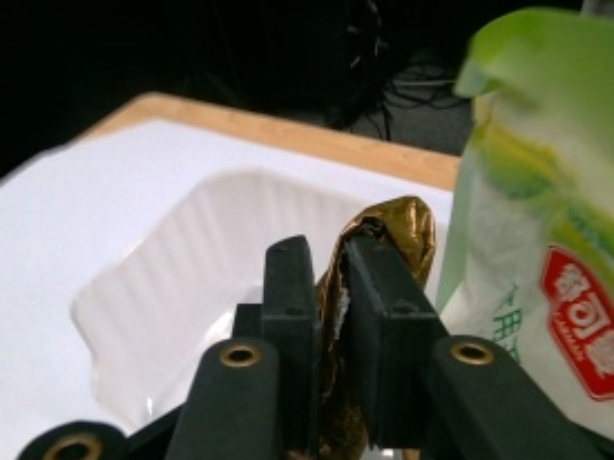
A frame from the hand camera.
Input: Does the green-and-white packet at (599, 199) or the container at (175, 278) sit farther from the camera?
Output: The container.
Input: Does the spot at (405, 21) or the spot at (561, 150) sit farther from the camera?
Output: The spot at (405, 21).
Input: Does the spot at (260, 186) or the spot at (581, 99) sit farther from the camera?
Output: The spot at (260, 186).
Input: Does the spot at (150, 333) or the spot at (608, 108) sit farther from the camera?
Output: The spot at (150, 333).
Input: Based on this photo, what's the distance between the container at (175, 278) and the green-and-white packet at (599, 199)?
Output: 21.5cm.
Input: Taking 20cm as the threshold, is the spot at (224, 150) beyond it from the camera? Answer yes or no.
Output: Yes.
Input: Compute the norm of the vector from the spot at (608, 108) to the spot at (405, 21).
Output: 201.4cm.
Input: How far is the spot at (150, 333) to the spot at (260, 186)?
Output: 10.3cm.
